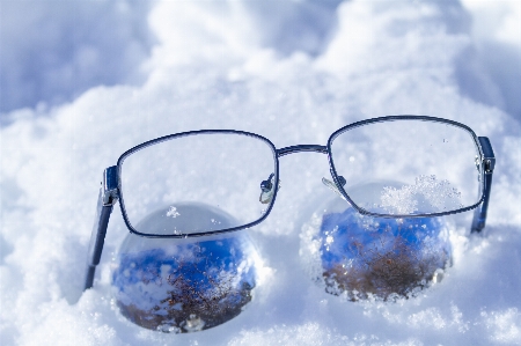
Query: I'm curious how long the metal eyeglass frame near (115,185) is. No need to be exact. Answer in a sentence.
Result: Measured end to end, the metal eyeglass frame near (115,185) is approximately 5 inches.
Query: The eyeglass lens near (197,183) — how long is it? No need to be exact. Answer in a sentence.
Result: The longest measurement of the eyeglass lens near (197,183) is around 2 inches.
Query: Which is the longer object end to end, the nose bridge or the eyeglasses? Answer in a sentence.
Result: Comparing the nose bridge with the eyeglasses by longest dimension, the larger is the eyeglasses.
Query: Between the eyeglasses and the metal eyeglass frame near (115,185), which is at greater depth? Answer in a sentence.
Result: Between the eyeglasses and the metal eyeglass frame near (115,185), the greater distance from the camera belongs to the eyeglasses.
